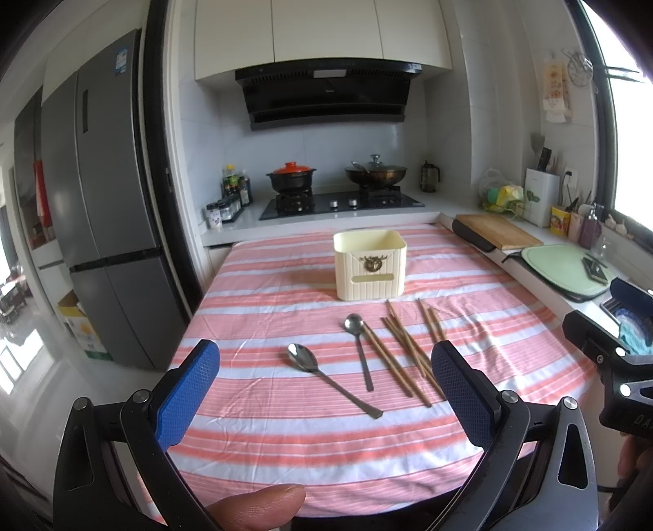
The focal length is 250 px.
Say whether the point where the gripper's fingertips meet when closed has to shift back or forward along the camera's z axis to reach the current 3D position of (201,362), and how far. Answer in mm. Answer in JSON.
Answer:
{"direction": "back", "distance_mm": 39}

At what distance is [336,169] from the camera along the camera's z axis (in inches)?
55.90

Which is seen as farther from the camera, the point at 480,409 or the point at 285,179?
the point at 285,179

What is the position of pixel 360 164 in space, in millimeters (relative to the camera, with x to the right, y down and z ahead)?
(177, -506, 1126)

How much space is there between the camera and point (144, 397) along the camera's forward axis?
0.06 metres

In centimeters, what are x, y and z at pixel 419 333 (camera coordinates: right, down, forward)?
(18.7, 12.4, 45.7)

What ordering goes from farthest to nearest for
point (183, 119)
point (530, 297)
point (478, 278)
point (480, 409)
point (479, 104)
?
1. point (479, 104)
2. point (183, 119)
3. point (478, 278)
4. point (530, 297)
5. point (480, 409)

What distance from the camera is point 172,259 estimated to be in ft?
3.02

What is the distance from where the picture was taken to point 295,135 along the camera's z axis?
1.31 meters

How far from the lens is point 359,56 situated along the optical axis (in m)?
0.82

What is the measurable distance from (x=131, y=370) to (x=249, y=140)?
5.513 ft

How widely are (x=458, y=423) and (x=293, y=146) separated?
4.822 ft

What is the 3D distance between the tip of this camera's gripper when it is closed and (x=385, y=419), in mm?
262

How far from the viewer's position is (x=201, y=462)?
24.0 centimetres

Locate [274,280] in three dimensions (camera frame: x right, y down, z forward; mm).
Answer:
(-137, 27, 682)

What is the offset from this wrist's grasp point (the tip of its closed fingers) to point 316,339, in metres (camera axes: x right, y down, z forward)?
(-0.014, 0.098, 0.343)

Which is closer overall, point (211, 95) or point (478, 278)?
point (478, 278)

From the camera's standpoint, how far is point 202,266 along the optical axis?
3.153 feet

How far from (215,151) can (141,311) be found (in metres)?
0.92

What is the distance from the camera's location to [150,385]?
115.8 centimetres

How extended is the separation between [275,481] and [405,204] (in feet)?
3.73

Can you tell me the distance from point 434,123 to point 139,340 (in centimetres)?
212.7

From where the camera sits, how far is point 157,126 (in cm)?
66.4

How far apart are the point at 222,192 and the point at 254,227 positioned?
0.48 meters

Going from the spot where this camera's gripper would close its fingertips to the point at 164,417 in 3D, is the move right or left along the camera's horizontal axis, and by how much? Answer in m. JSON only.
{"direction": "left", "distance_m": 0.052}

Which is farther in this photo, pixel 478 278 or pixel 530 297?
pixel 478 278

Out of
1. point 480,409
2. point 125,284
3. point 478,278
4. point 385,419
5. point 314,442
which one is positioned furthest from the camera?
point 125,284
